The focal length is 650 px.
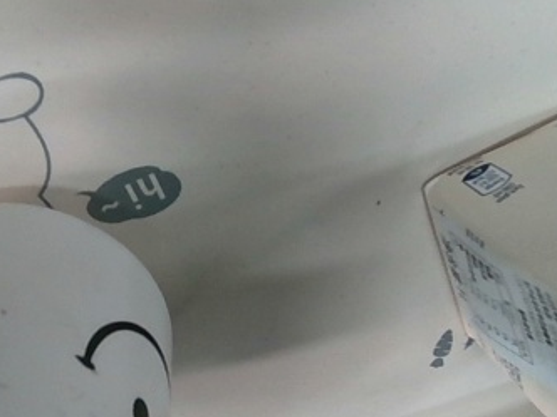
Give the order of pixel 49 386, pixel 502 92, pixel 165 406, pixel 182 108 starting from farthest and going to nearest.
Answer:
pixel 502 92 → pixel 182 108 → pixel 165 406 → pixel 49 386

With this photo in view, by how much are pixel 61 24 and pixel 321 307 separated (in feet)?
0.41

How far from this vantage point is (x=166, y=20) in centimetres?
16.9

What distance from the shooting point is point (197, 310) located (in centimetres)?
21.1

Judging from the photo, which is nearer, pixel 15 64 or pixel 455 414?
pixel 15 64

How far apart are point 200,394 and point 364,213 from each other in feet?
0.28

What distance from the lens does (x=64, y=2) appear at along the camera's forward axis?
0.16m

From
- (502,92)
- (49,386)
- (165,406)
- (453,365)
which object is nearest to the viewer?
(49,386)

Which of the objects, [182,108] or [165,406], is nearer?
[165,406]

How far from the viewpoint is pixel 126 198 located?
18.7 centimetres

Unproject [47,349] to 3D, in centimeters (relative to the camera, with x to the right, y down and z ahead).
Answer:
(-4.5, 2.8, 12.2)

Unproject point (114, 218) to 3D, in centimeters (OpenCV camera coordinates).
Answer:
(-4.9, 0.3, 18.9)

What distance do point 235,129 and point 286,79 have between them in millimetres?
20

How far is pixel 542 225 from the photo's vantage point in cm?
17.2

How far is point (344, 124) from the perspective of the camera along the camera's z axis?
196 millimetres

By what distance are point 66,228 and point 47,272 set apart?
0.02 metres

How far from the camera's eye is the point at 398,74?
0.636 feet

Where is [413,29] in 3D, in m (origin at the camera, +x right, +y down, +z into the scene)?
(0.037, -0.050, 0.189)

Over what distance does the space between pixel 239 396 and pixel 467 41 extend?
139mm

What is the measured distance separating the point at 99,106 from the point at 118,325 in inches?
2.52

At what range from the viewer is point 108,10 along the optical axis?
0.537 ft

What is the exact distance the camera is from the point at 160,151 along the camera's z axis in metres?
0.18

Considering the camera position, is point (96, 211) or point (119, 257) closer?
point (119, 257)
